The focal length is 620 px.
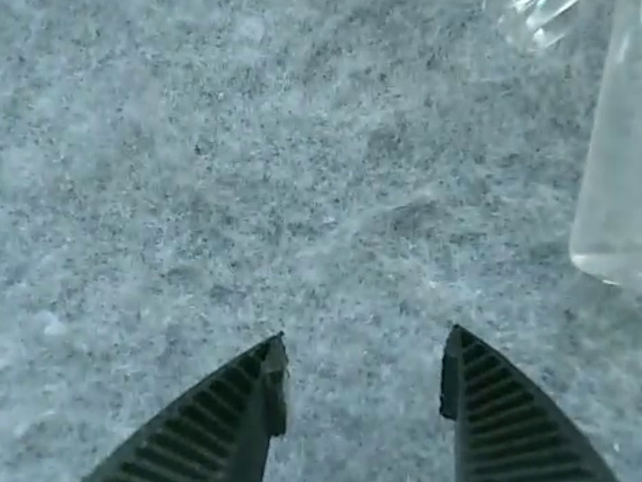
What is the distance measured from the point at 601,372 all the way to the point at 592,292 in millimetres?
16

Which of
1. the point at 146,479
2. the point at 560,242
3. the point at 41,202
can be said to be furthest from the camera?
the point at 41,202

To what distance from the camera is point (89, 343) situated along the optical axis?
0.146m

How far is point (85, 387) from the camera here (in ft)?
0.474

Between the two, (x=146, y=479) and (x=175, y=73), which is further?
(x=175, y=73)

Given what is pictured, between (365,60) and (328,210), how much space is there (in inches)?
1.41

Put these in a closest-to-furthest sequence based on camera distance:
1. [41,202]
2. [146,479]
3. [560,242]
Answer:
[146,479] < [560,242] < [41,202]

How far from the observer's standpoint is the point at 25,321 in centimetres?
14.9

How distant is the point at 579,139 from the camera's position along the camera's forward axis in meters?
0.134

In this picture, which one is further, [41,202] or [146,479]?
[41,202]

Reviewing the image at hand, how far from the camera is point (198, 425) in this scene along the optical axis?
9.6 centimetres

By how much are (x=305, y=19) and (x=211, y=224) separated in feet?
0.174

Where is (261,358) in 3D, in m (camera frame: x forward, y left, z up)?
(0.115, 0.011, -0.022)

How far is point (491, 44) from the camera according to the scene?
0.139 meters

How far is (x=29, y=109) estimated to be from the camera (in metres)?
0.156

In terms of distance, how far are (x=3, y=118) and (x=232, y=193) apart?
64 millimetres

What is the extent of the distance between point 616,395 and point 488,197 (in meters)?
0.049

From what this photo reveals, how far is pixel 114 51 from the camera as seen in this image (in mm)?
154

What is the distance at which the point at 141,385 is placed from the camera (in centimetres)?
14.2

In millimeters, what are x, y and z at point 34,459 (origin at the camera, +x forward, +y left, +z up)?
(144, 68, -52)

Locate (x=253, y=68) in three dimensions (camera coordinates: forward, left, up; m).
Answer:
(0.148, 0.016, 0.041)

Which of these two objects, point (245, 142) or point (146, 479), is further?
point (245, 142)

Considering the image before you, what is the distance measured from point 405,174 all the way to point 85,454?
0.322ft
